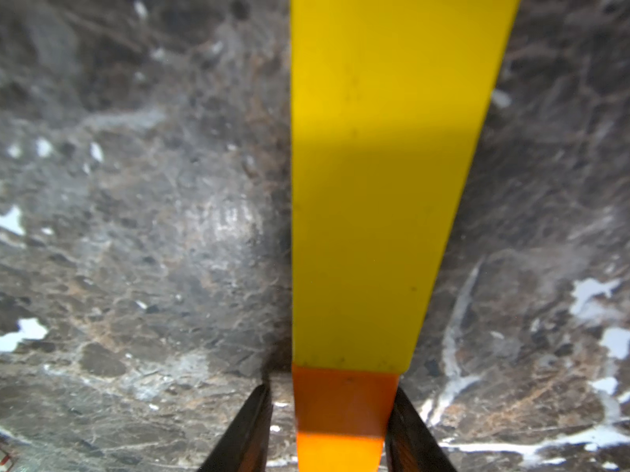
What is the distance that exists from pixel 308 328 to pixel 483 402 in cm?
7.8

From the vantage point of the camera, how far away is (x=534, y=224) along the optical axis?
0.201ft

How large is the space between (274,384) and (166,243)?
0.192ft

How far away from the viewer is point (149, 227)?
0.227 ft

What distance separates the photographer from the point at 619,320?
7.2 centimetres

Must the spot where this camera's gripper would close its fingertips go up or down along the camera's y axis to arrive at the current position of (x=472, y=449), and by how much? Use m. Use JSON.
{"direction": "down", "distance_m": 0.031}

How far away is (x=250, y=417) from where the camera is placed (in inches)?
2.97

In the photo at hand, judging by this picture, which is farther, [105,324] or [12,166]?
[105,324]

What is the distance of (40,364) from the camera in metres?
0.098

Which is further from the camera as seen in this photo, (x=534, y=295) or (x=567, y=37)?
(x=534, y=295)

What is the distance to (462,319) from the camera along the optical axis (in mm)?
76

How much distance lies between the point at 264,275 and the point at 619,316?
0.334 ft

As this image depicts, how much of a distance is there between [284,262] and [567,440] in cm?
13.3

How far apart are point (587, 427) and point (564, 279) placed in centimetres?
7.4

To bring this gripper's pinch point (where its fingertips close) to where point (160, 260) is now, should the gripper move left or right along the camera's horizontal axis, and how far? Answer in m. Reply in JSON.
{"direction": "left", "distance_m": 0.046}

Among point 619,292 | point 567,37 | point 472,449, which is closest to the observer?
point 567,37

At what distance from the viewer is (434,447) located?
6.2cm

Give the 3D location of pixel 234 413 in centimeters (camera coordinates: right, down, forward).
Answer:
(-3.2, 6.6, 10.5)

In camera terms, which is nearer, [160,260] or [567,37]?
[567,37]

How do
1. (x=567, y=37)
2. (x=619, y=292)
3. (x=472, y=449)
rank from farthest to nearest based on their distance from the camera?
(x=472, y=449) → (x=619, y=292) → (x=567, y=37)

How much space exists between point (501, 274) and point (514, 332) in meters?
0.022

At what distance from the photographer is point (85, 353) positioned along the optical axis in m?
0.093

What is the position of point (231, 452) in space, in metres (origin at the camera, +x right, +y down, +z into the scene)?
(-0.020, 0.049, 0.064)

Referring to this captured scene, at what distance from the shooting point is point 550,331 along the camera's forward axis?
7.6 cm

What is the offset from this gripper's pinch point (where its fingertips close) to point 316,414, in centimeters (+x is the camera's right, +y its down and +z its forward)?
(-0.4, -0.3, -1.6)

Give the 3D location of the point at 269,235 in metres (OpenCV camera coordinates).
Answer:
(-0.011, 0.000, 0.068)

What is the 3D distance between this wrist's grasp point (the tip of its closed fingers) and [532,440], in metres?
0.087
